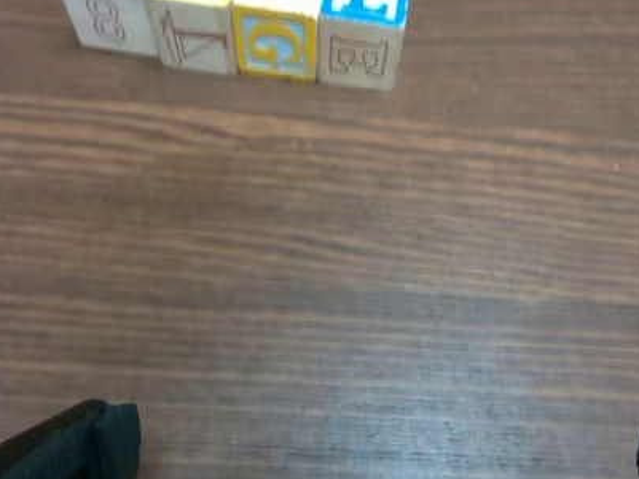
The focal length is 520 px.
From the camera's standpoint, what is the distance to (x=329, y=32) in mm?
182

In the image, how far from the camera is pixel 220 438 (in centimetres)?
13.2

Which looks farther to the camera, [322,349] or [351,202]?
[351,202]

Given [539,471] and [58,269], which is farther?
[58,269]

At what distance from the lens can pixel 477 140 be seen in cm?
18.9

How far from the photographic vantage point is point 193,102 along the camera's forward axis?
19.5cm

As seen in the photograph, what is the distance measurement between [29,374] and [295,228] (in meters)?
0.082

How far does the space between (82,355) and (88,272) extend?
2.5cm

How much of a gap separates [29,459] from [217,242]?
94mm

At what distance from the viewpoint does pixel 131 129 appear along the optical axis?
186 mm

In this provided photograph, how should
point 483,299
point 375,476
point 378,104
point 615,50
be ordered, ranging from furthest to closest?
point 615,50 → point 378,104 → point 483,299 → point 375,476

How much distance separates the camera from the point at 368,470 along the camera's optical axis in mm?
128

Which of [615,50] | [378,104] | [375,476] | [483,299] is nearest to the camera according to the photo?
[375,476]

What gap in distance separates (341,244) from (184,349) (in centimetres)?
5.6

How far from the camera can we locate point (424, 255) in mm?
162

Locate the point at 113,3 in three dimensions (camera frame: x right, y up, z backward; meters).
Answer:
(-0.071, 0.082, -0.188)

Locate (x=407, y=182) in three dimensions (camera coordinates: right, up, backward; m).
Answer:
(0.031, 0.020, -0.178)

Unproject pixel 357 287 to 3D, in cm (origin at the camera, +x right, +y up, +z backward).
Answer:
(1.2, -1.4, -15.5)

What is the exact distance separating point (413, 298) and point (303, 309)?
3.3cm

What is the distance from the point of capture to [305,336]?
147 millimetres

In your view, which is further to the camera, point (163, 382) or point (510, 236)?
point (510, 236)

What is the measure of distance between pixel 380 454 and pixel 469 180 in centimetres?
9.7

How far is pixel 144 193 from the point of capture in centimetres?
17.2
